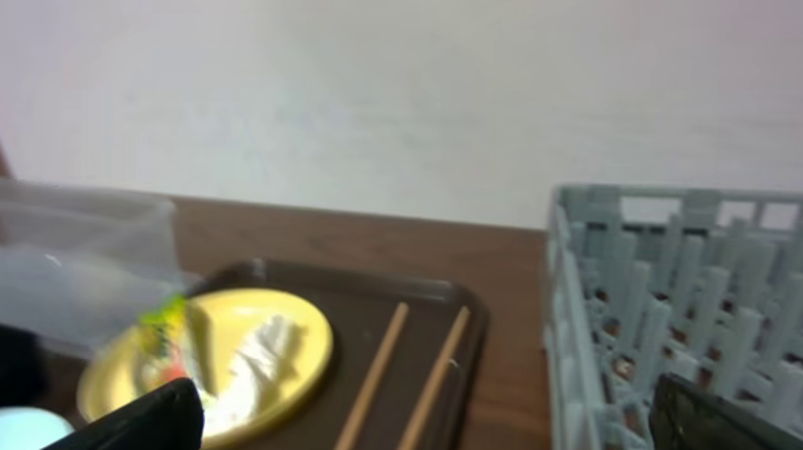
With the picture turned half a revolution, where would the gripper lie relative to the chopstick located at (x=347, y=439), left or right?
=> left
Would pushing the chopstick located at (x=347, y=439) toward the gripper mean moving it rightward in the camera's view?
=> yes
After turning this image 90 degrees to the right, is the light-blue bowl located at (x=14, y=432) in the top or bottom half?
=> top
